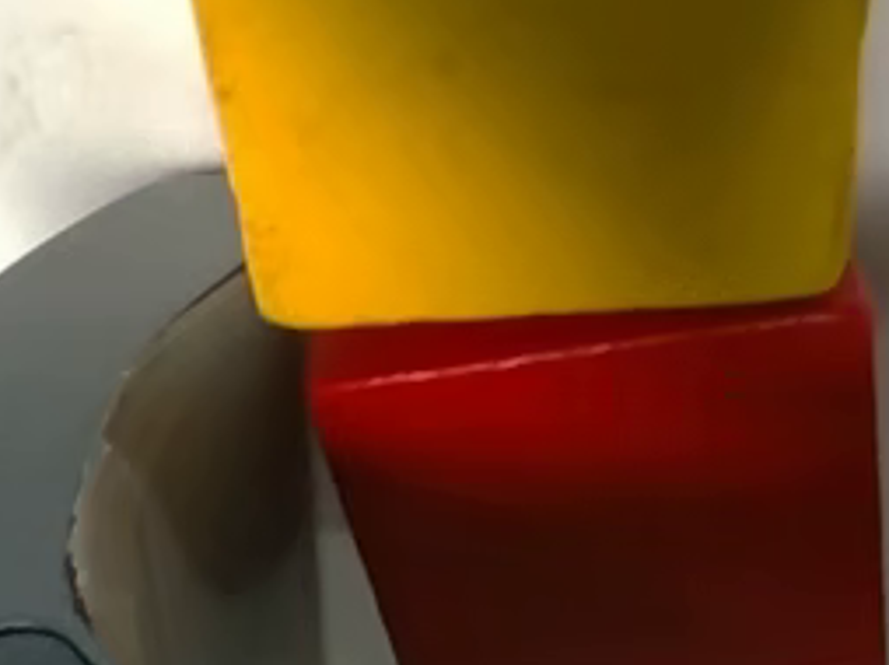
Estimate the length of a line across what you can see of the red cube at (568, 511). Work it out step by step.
True size ≈ 3.9 cm
Endpoints: (353, 537), (875, 476)
Size in pixels = √((875 − 353)² + (537 − 476)²) = 526 px
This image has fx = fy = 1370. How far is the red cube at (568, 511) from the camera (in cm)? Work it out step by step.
Depth = focal length × true size / size in pixels = 1370 × 3.9 / 526 = 10.2 cm
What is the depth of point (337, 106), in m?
0.09
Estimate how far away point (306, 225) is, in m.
0.09
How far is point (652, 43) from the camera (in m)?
0.08
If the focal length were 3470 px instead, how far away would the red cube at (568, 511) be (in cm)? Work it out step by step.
Depth = focal length × true size / size in pixels = 3470 × 3.9 / 526 = 25.7 cm
